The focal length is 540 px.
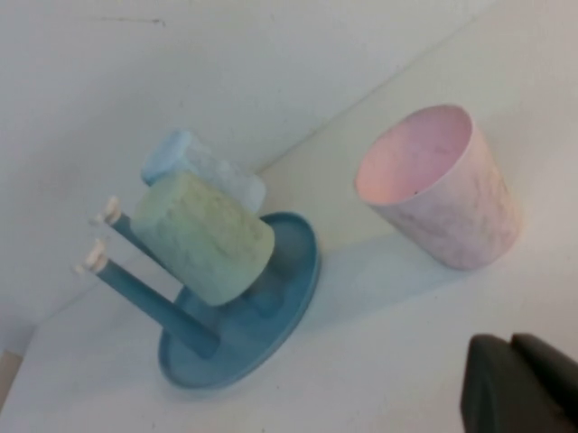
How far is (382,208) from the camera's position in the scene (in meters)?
0.325

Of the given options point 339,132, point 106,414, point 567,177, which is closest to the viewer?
point 567,177

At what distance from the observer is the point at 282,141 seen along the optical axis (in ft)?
2.130

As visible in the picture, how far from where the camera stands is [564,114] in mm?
395

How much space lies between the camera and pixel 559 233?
33.4cm

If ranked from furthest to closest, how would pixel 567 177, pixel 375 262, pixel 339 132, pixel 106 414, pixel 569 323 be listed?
pixel 339 132, pixel 106 414, pixel 375 262, pixel 567 177, pixel 569 323

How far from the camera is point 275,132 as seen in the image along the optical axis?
0.639 meters

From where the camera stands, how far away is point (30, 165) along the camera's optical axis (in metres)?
0.633

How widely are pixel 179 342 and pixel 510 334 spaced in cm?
29.4

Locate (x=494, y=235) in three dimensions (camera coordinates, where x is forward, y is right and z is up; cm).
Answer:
(33.8, 13.2, -0.8)

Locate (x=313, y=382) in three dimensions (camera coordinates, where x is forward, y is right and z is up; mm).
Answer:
(384, 23, -113)

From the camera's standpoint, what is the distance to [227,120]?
2.043ft

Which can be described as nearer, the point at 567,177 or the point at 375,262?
the point at 567,177

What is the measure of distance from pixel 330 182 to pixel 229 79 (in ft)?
0.532

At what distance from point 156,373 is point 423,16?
44.5 cm

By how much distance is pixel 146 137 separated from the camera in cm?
62.5

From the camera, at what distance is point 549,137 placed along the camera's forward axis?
0.390 metres

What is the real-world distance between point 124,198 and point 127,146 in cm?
7.7

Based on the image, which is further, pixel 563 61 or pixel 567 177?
pixel 563 61

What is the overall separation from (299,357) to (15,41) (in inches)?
16.52

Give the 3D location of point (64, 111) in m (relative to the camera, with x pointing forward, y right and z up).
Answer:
(0.595, -0.236, 0.122)

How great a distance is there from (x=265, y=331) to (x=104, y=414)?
18.9 centimetres

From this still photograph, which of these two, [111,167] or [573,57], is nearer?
[573,57]
